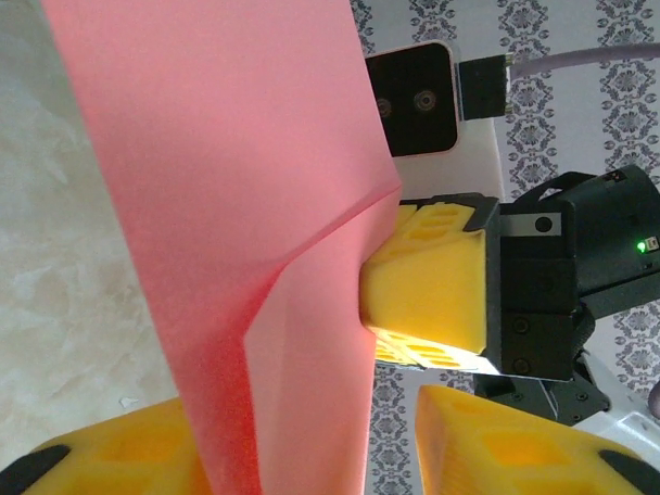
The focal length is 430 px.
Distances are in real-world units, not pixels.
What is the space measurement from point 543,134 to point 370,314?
0.66 m

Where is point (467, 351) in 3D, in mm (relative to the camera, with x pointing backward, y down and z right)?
(-111, 27, 36)

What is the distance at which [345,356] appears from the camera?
9.5cm

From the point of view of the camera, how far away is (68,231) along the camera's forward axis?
24.2cm

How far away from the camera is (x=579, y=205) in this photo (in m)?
0.22

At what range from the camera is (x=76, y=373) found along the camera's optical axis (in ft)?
0.79

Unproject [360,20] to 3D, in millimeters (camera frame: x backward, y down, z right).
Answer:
(-719, -385, 52)

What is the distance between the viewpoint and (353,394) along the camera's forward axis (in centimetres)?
9.7

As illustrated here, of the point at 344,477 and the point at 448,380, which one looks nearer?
the point at 344,477

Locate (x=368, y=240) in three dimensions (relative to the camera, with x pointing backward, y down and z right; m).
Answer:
(-0.111, -0.002, 0.010)

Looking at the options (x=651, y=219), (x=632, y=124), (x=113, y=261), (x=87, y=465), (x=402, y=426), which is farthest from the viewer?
(x=402, y=426)

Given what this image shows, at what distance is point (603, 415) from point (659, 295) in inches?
3.24

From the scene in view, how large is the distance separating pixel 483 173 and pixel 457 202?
3.4 cm

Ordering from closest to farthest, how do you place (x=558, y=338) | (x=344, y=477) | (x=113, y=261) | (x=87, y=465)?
(x=87, y=465), (x=344, y=477), (x=558, y=338), (x=113, y=261)

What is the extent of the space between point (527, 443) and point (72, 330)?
247 millimetres

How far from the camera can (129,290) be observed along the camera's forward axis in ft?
0.94

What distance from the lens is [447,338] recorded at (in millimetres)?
109

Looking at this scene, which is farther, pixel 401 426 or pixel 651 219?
pixel 401 426

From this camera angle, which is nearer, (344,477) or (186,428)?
(186,428)

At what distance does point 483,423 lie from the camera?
0.235 ft

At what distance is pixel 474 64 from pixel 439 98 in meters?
0.02

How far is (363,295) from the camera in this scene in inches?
4.12

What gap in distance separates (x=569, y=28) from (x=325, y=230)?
726 mm
